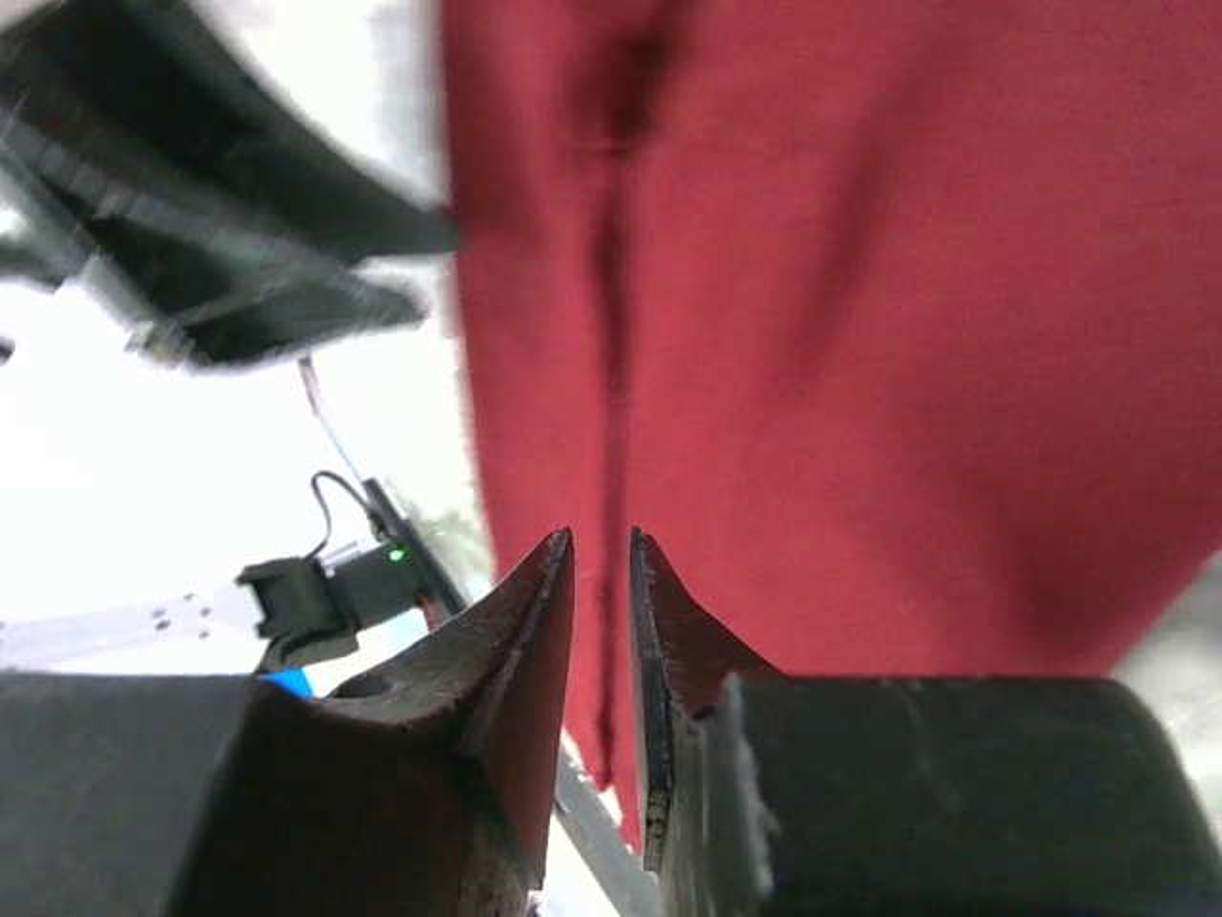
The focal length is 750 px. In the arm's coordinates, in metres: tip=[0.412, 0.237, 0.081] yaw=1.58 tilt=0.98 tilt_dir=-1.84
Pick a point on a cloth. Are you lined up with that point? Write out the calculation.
Cloth: pixel (860, 287)
Where the gripper would land if lowered vertically: (800, 453)
Offset right in the picture ≈ 0.008 m
Offset up in the picture ≈ 0.044 m
Picture right, in the arm's axes = (cos(yaw), sin(yaw)) = (cos(1.58), sin(1.58)) = (-0.009, 1.000)
Picture up, in the arm's axes = (-sin(yaw), cos(yaw)) = (-1.000, -0.009)
Move = offset right × picture right + offset up × picture up = 0.008 × (-0.009, 1.000) + 0.044 × (-1.000, -0.009) = (-0.044, 0.008) m
Target = tip + move = (0.412, 0.237) + (-0.044, 0.008) = (0.368, 0.245) m
Length of the move = √((-0.044)² + 0.008²) = 0.045 m
Lined up (within 0.02 m)? 0.045 ≥ 0.02, so no
